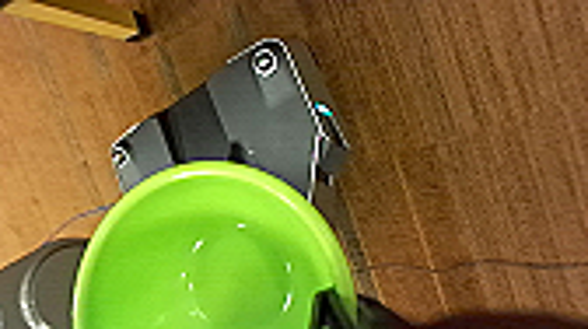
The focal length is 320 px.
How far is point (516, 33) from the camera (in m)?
0.778
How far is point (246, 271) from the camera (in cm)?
18.5
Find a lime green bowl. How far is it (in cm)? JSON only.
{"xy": [211, 257], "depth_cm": 18.8}
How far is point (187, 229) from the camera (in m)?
0.184
